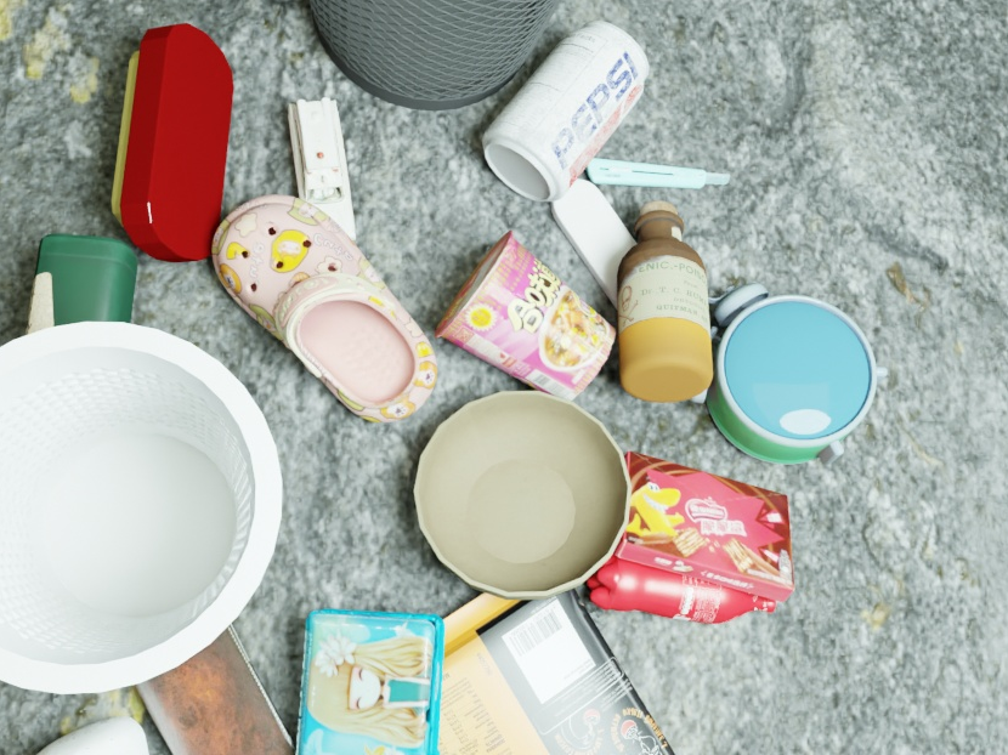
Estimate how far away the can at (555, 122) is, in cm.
87.7
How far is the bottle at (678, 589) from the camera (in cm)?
82.3
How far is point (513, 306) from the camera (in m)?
0.78
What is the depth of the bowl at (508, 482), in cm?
80.0
